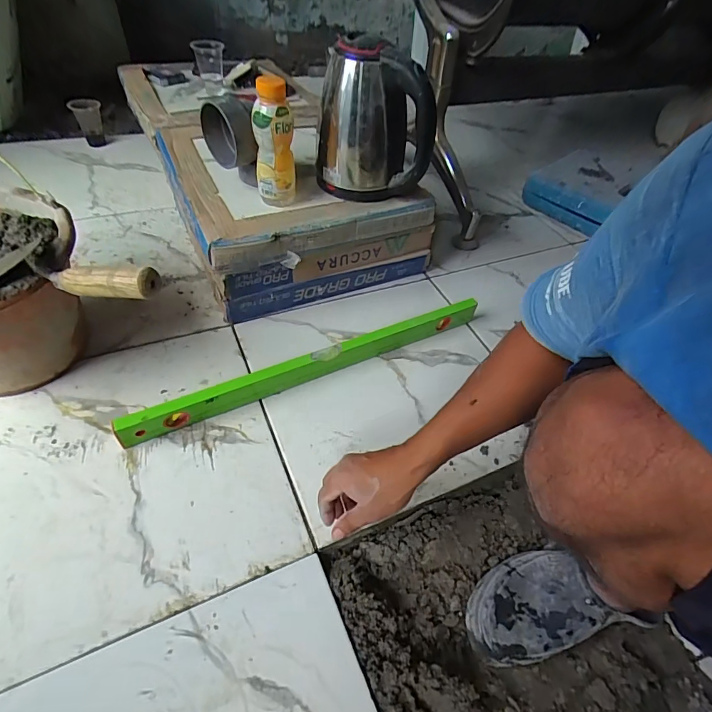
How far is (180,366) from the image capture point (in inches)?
26.22

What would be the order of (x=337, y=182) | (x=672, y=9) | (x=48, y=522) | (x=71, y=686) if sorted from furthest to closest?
(x=672, y=9) > (x=337, y=182) > (x=48, y=522) > (x=71, y=686)

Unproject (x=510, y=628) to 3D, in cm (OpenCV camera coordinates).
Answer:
(17.7, 31.3, 48.5)

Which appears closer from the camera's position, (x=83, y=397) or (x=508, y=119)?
(x=83, y=397)

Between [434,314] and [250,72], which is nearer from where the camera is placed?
[434,314]

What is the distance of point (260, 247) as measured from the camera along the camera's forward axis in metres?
0.65

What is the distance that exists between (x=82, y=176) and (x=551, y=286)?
3.725 feet

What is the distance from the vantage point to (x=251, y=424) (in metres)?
0.61

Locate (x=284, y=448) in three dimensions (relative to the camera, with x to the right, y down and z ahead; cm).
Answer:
(-9.9, 12.8, 58.6)

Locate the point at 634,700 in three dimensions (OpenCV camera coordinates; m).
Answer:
(0.311, 0.384, 0.472)

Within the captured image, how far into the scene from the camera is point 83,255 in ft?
2.75

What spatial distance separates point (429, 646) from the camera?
1.585 feet

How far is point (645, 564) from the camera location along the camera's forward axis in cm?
23.9

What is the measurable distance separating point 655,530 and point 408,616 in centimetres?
36.9

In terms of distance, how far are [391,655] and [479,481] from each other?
250 mm

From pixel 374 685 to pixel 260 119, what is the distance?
71.6 centimetres

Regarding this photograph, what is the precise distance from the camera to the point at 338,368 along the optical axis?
676 millimetres

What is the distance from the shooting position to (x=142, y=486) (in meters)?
0.54

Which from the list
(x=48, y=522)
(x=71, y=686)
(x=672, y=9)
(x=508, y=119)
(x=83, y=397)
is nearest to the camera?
(x=71, y=686)

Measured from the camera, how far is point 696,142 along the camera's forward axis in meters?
0.21

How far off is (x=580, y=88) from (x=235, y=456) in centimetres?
115.7

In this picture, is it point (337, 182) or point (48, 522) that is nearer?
point (48, 522)

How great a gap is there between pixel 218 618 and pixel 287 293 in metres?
0.49
